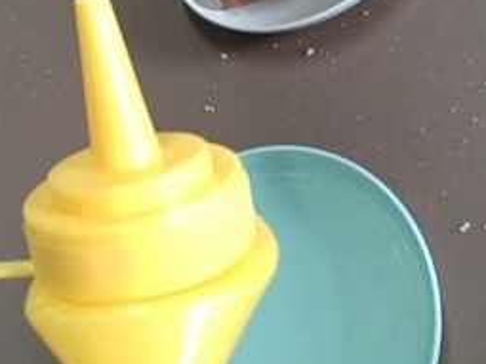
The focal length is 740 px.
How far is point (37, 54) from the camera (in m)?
0.598
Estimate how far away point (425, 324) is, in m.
0.366
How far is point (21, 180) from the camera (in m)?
0.559
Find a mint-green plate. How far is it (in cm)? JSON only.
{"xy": [334, 363], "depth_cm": 39.5}
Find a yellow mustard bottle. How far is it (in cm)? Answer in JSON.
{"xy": [151, 246], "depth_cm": 11.7}
